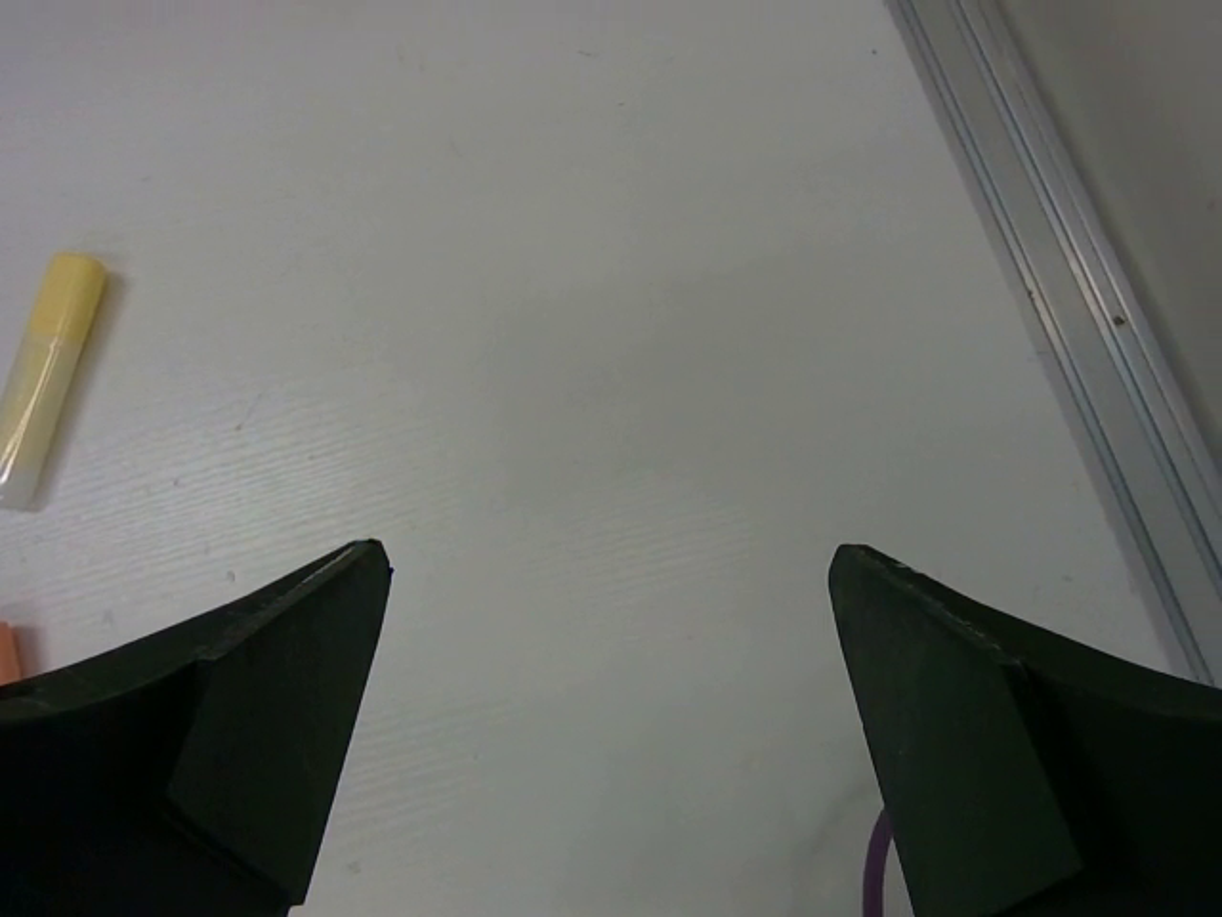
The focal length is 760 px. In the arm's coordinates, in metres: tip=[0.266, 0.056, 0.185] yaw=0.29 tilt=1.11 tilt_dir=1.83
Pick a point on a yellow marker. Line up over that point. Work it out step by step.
Yellow marker: at (62, 319)
Spot straight below the gripper: (582, 611)
Error right in the image ~ -0.234 m
Error up in the image ~ 0.125 m
Image right, in the arm's axes = (cos(yaw), sin(yaw)) = (cos(0.29), sin(0.29)) = (0.958, 0.286)
Image up, in the arm's axes = (-sin(yaw), cos(yaw)) = (-0.286, 0.958)
Move = error right * image right + error up * image up = -0.234 * (0.958, 0.286) + 0.125 * (-0.286, 0.958) = (-0.260, 0.053) m
Target = tip + move = (0.266, 0.056) + (-0.260, 0.053) = (0.006, 0.109) m
Length of the move = sqrt((-0.260)**2 + 0.053**2) = 0.265 m
Lined up before the move (within 0.02 m)? 0.265 >= 0.02, so no
